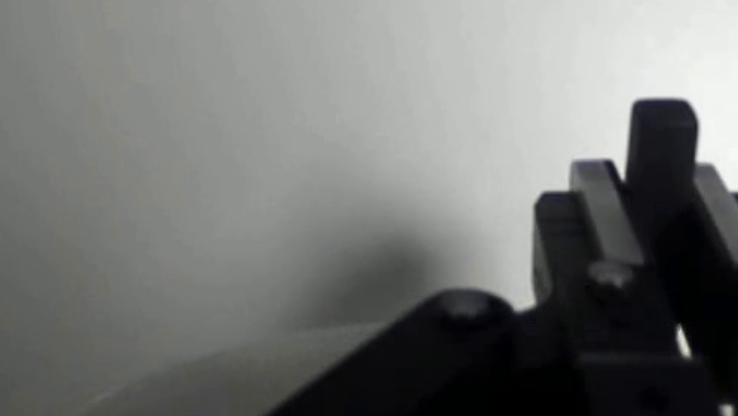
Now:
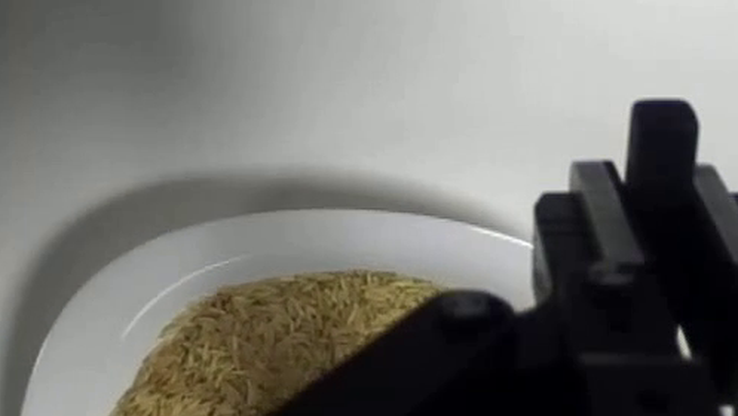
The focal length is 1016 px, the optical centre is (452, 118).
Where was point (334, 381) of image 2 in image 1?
on the gripper
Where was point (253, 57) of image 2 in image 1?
[242, 159]
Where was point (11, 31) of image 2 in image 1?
out of view
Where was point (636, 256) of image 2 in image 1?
on the gripper
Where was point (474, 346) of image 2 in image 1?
on the gripper
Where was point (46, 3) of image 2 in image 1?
out of view
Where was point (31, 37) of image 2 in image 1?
out of view
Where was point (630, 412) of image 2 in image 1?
on the gripper
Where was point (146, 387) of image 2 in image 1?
out of view
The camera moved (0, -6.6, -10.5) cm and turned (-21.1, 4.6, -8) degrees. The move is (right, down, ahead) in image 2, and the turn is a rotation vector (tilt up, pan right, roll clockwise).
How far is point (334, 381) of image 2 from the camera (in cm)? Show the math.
Match in image 1: it moves with the camera, so can't triangulate
Depth by eye ≈ 10.7 cm
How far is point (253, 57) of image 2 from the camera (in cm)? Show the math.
Match in image 1: (242, 159)
Lens distortion: small
With the camera's turn undone = (242, 159) rotated by (21.1, -4.6, 8) degrees = (163, -269)
Disparity in y = -269 − 57 = -326 px
Pixels from centre = -269 − 118 = -387 px
Depth = (focal length × move down − pixels from centre × move ahead) ÷ disparity = (1016 × (-6.6) − (-387) × (-10.5)) ÷ (-326) = (-6705.6 − 4063.5) ÷ (-326) = -10769.1 ÷ (-326) = 33.0 cm
